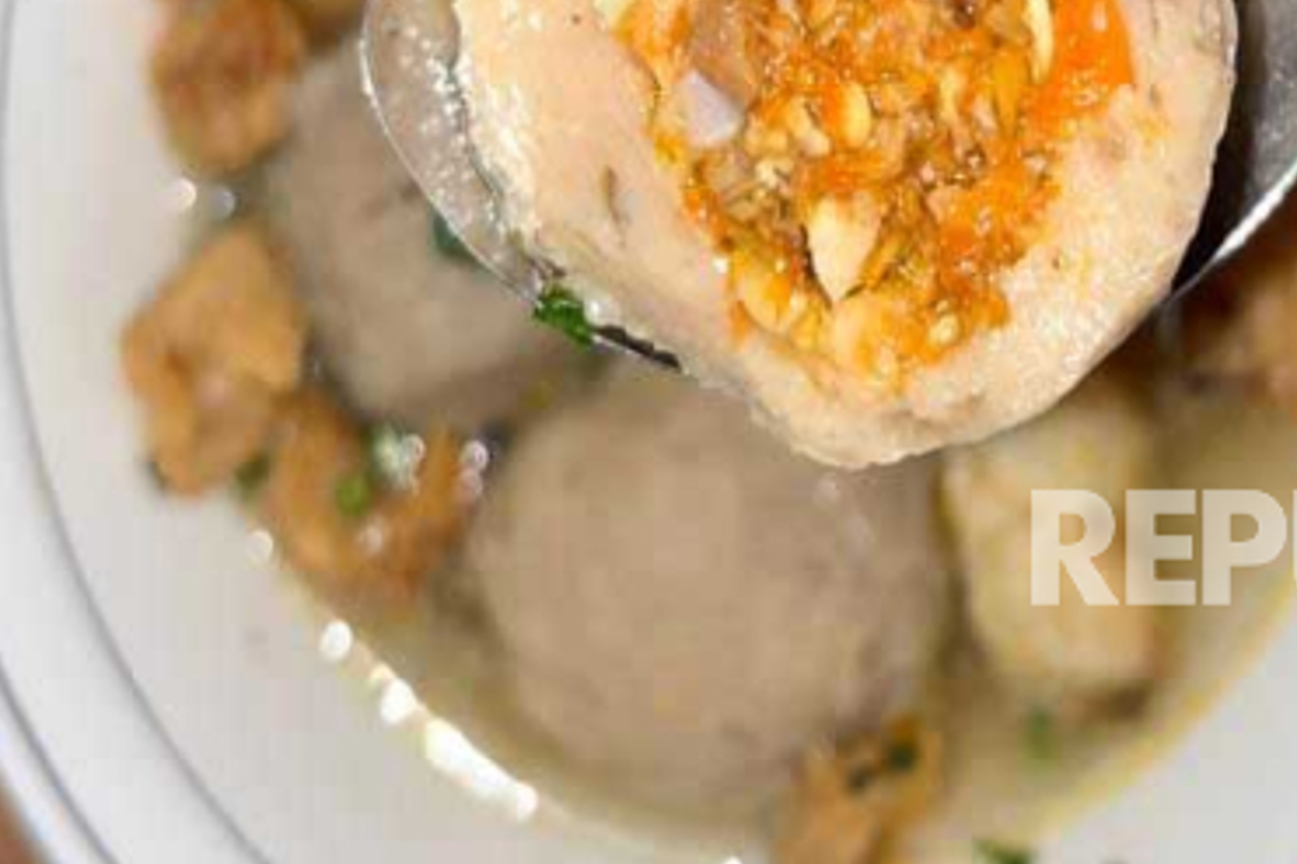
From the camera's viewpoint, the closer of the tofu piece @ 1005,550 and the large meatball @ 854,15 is the large meatball.
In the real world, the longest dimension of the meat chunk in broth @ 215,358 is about 24 millimetres.
